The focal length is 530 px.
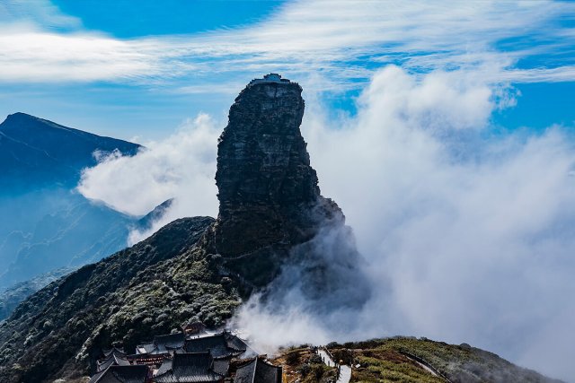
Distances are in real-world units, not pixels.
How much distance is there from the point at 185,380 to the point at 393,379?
1109 inches

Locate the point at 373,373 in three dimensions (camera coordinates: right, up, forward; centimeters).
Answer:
(1093, -2323, 6750)

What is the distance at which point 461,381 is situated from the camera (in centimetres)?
7531

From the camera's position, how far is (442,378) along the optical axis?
2913 inches

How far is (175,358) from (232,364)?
9247mm

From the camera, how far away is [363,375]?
65812mm

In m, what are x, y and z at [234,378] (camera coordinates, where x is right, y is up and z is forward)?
(-6.58, -23.52, 66.38)

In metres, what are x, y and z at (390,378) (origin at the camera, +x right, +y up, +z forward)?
(12.87, -23.38, 66.31)

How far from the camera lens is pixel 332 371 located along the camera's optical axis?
6675 cm

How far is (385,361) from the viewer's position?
7719 centimetres

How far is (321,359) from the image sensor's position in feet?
243

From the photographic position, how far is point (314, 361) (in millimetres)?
73062

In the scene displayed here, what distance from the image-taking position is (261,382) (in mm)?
63562

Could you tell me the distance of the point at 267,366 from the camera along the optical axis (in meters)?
66.2

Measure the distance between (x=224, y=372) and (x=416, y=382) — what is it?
25.9 meters
